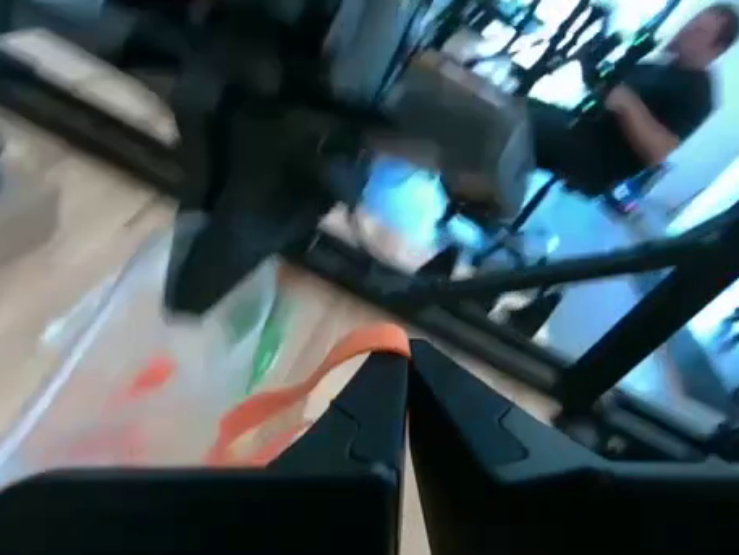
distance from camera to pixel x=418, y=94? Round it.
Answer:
Roughly 15 cm
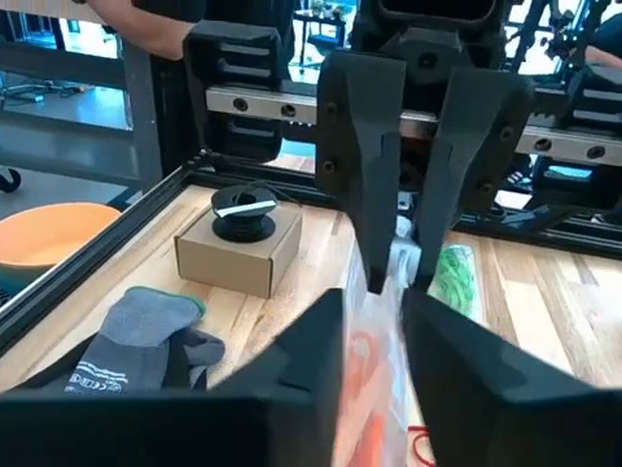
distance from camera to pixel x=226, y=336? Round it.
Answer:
Roughly 39 cm
